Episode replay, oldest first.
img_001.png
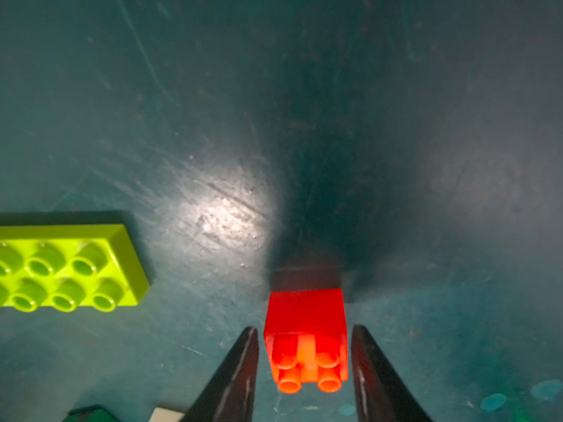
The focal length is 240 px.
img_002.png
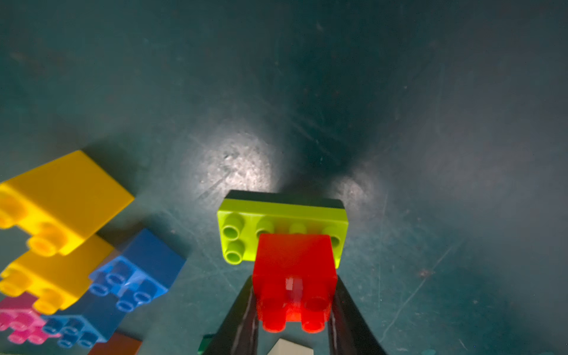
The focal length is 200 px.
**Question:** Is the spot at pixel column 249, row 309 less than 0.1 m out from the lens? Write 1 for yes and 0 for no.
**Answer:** 1

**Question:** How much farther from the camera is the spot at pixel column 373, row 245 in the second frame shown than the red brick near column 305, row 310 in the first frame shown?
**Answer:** 0.022 m

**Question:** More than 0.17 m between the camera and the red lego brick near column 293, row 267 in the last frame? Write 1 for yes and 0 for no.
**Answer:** 0

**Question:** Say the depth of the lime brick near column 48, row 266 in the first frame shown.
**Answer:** approx. 0.090 m

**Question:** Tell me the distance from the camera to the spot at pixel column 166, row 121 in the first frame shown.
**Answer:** approx. 0.081 m

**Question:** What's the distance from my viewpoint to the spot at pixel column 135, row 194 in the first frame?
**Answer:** approx. 0.094 m

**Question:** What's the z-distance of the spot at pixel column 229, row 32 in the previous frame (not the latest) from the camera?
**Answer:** approx. 0.068 m

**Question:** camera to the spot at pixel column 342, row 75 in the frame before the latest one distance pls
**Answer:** approx. 0.069 m

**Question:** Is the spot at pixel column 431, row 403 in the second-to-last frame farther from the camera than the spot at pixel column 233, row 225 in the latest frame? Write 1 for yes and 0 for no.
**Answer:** 1

